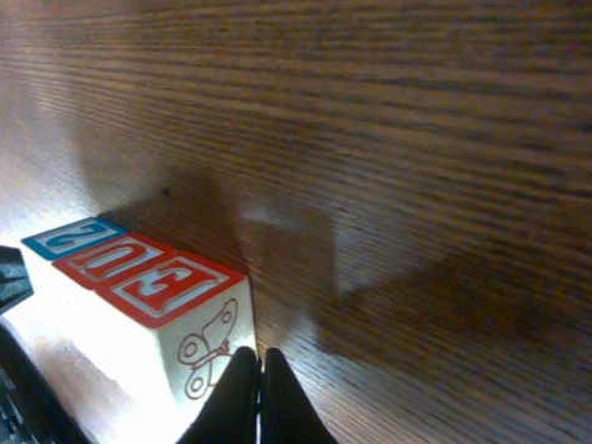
- Distance from camera to pixel (11,262): does it exceed 300mm? Answer yes or no.
- no
- what depth is pixel (91,56) at
Reply in plain English.
- The distance from the camera to pixel (91,56) comes out to 123mm.
- Camera-to-pixel (390,67) range? Reply in plain English.
- The depth of pixel (390,67) is 66mm.
